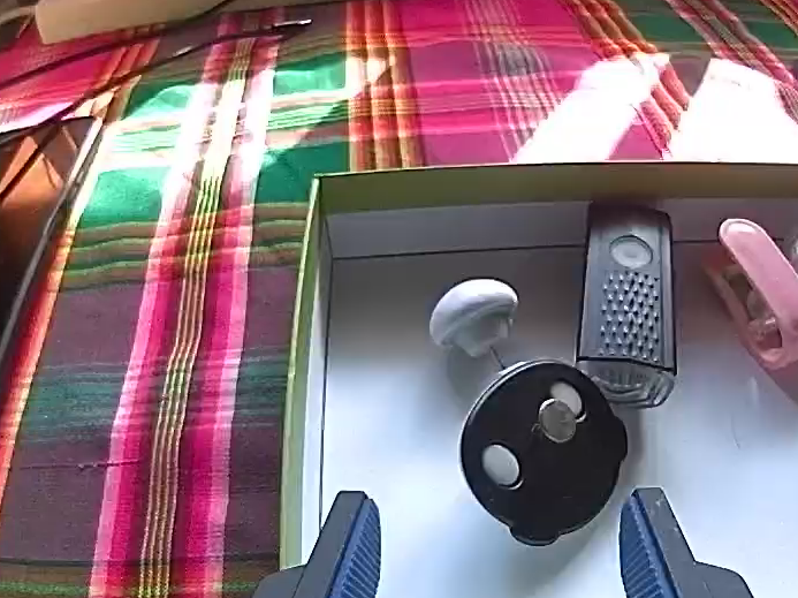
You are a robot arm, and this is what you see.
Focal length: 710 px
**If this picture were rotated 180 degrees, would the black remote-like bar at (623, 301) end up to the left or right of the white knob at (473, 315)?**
left

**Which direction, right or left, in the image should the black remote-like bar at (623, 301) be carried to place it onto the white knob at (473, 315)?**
left

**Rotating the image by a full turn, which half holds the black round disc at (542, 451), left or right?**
right

